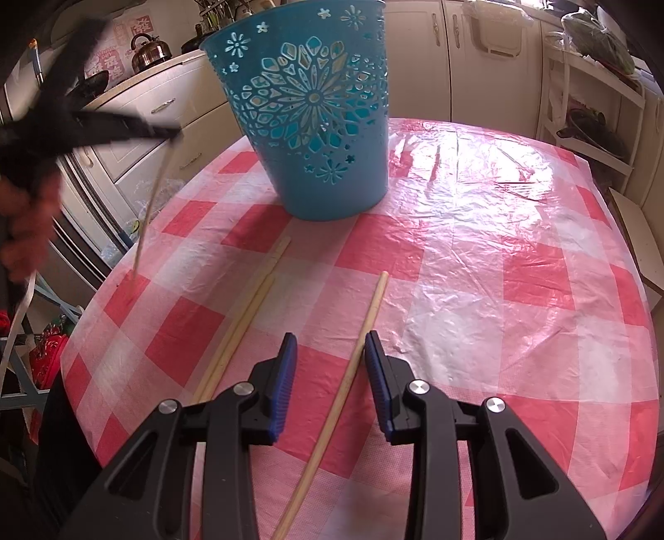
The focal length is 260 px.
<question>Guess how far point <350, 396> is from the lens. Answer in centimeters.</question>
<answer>11.4</answer>
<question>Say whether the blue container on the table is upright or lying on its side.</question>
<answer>Upright</answer>
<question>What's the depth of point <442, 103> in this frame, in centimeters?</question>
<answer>76.8</answer>
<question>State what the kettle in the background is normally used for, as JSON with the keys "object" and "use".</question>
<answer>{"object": "kettle", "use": "boiling water"}</answer>
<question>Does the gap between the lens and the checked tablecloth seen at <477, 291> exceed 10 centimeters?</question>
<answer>yes</answer>
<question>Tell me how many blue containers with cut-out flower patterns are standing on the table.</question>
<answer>Just one</answer>
